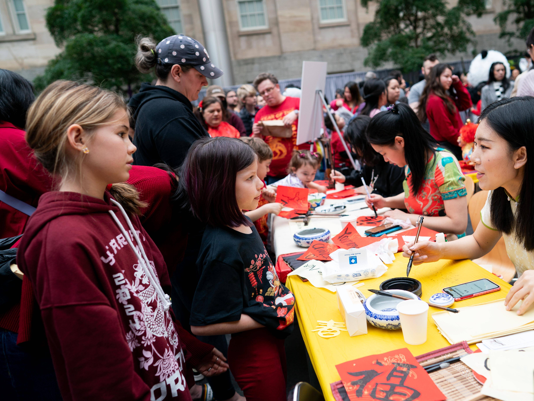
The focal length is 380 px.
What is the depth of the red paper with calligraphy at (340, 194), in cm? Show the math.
Edges: (326, 197), (355, 191)
True size across the view ≈ 28.1 cm
Size in the image = √((355 − 326)² + (197 − 191)²) = 30 px
Depth = focal length × true size / size in the image = 380 × 28.1 / 30 = 355.9 cm
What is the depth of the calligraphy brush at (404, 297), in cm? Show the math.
Edges: (368, 289), (458, 311)
True size across the view ≈ 34.1 cm
Size in the image = √((458 − 368)² + (311 − 289)²) = 93 px
Depth = focal length × true size / size in the image = 380 × 34.1 / 93 = 139.3 cm
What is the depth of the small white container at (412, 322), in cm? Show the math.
Edges: (412, 299), (412, 344)
True size across the view ≈ 14.1 cm
Size in the image = 344 − 299 = 45 px
Depth = focal length × true size / size in the image = 380 × 14.1 / 45 = 119.1 cm
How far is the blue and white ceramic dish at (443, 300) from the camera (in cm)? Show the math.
Edges: (431, 296), (454, 302)
True size across the view ≈ 8.9 cm
Size in the image = √((454 − 431)² + (302 − 296)²) = 24 px
Depth = focal length × true size / size in the image = 380 × 8.9 / 24 = 140.9 cm
